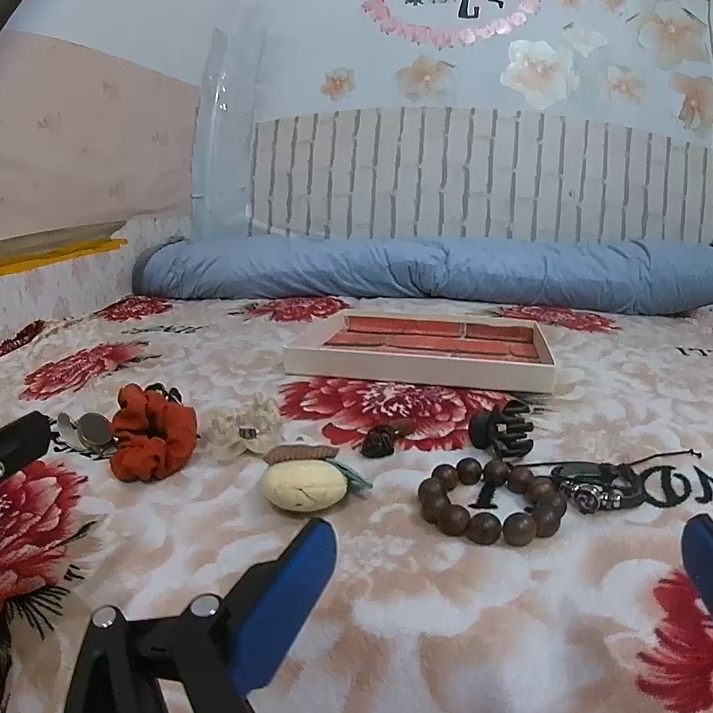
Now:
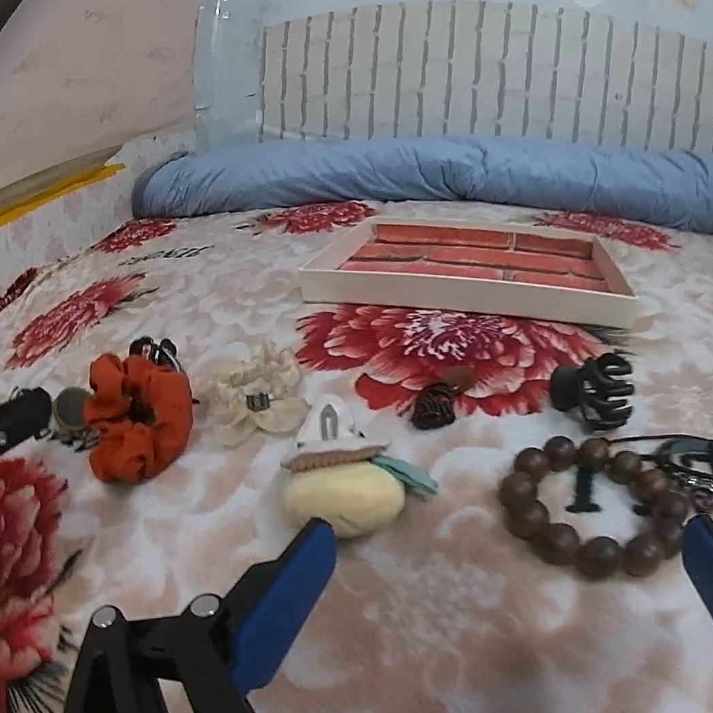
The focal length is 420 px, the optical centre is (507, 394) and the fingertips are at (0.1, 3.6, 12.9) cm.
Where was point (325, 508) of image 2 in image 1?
[290, 485]
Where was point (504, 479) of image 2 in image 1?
[421, 483]
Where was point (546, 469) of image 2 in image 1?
[456, 481]
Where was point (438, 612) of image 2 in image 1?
[360, 557]
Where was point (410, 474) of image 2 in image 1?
[352, 471]
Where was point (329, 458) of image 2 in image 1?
[296, 451]
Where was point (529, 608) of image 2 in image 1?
[426, 557]
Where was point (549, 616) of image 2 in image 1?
[440, 563]
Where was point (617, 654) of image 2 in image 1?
[491, 592]
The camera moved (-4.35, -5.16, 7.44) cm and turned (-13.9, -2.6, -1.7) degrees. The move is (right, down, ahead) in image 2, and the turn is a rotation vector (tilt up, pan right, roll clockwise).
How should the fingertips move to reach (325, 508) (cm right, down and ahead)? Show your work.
Same point in image 1: (290, 485)
Lens distortion: noticeable, but triangulation still works here
Without the rotation = (290, 485) rotated by (13.9, 2.6, 1.7) degrees = (317, 375)
Disparity in y = 375 - 508 = -133 px
Pixels from centre = 375 - 394 = -19 px
Depth = (focal length × move down - pixels from centre × move ahead) / disparity = (420 × (-5.16) - (-19) × 7.44) / (-133) = (-2167.2 - (-141.36)) / (-133) = -2025.84 / (-133) = 15.2 cm
Right of the camera ≈ -7.3 cm
Down from the camera ≈ 4.6 cm
Offset = (right, down, depth) - fingertips = (-7.3, 4.6, 15.2) - (0.1, 3.6, 12.9) = (-7.4, 1.0, 2.3) cm
Between the fingers? no
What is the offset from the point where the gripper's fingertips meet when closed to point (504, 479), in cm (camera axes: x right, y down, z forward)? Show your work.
Same point in image 1: (421, 483)
Lens distortion: small
Without the rotation = (421, 483) rotated by (13.9, 2.6, 1.7) degrees = (441, 377)
Disparity in y = 377 - 479 = -102 px
Pixels from centre = 377 - 394 = -17 px
Depth = (focal length × move down - pixels from centre × move ahead) / disparity = (420 × (-5.16) - (-17) × 7.44) / (-102) = (-2167.2 - (-126.48)) / (-102) = -2040.72 / (-102) = 20.0 cm
Right of the camera = (x - centre x) × depth / focal length = (504 - 507) × 20.0 / 420 = -0.1 cm
Down from the camera = (y - centre y) × depth / focal length = (479 - 394) × 20.0 / 420 = 4.0 cm
Offset = (right, down, depth) - fingertips = (-0.1, 4.0, 20.0) - (0.1, 3.6, 12.9) = (-0.2, 0.4, 7.1) cm
Between the fingers? no
